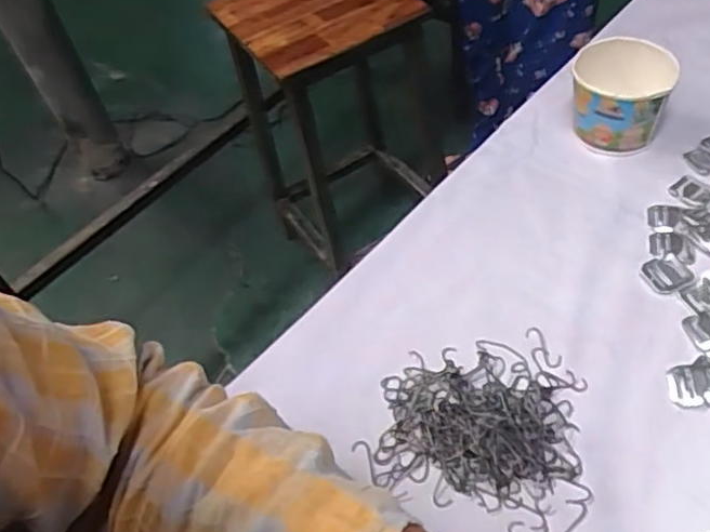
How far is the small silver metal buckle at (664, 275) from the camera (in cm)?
54.3
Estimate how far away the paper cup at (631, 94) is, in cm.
64.3
